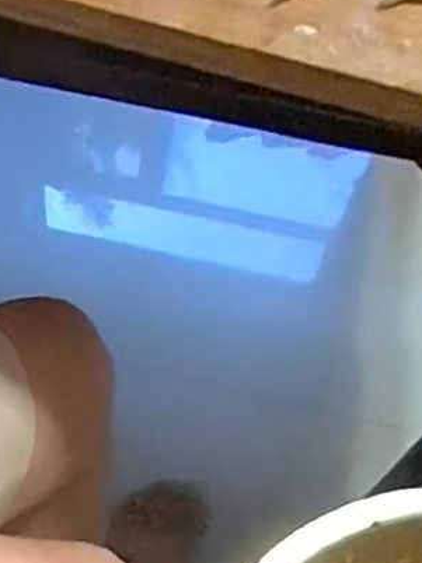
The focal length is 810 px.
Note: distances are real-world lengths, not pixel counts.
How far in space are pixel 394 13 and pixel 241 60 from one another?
64 millimetres

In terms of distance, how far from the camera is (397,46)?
1.031 ft

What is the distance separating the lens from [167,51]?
313mm

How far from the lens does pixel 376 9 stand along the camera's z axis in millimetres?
325

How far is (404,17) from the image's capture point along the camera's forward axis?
1.059 ft

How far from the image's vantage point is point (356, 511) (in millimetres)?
443

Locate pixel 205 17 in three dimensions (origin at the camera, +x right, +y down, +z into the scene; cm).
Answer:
(-0.3, -9.9, 31.0)

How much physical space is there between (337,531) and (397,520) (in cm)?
3.6

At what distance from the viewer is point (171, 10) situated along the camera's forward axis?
0.310 m

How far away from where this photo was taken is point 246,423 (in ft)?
3.706

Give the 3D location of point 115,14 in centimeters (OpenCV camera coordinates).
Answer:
(-3.6, -10.1, 30.8)

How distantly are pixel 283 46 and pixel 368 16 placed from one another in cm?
3.9

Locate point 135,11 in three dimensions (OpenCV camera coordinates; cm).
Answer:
(-2.9, -10.2, 30.9)

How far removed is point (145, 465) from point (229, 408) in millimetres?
144

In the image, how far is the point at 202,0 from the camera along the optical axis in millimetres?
314

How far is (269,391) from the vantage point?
114.5 centimetres

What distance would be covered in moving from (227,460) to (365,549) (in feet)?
2.151
